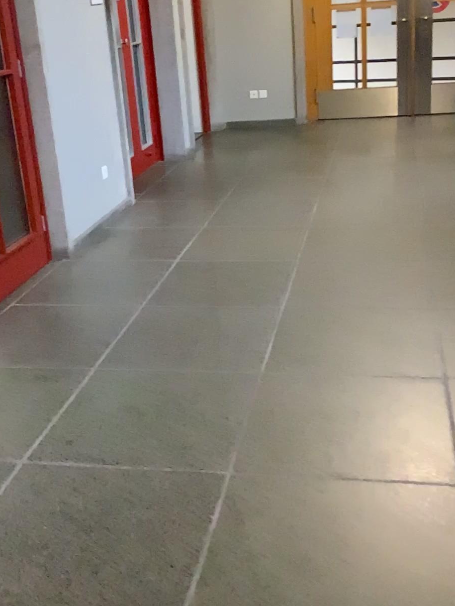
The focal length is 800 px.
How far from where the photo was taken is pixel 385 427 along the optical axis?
2705 mm

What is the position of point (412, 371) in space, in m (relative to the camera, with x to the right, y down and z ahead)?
(0.70, 0.26, 3.07)

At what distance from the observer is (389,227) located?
15.6ft

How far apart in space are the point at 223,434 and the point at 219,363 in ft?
1.81

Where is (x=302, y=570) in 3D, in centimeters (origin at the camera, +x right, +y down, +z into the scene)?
(19, 68, 209)

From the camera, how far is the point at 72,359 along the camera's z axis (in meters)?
3.37

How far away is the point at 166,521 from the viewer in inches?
91.3

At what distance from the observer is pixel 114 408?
295 centimetres

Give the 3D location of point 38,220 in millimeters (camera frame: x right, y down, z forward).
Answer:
(-1057, -464, 4459)

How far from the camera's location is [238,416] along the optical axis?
2.83m

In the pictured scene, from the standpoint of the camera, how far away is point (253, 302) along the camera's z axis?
3.82 meters

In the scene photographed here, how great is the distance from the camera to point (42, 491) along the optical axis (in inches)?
98.2

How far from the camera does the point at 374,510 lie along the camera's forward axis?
2300mm
